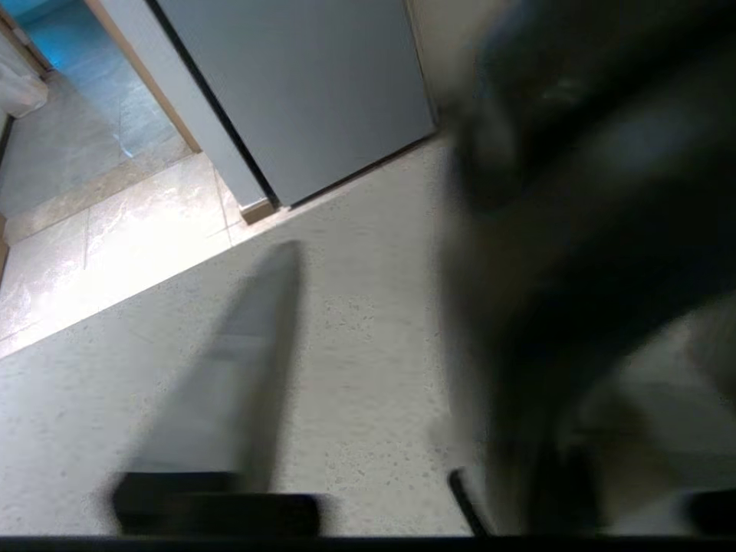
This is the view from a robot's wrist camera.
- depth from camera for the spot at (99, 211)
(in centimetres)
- Approximately 220.5 cm.
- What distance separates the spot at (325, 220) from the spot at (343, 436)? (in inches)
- Approximately 7.1 in.
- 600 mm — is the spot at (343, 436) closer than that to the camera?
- Yes.
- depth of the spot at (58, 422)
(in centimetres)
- Approximately 35.8 cm.
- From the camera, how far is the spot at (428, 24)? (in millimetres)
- Approximately 1445 mm.
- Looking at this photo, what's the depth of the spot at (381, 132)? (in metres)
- Approximately 1.647 m.
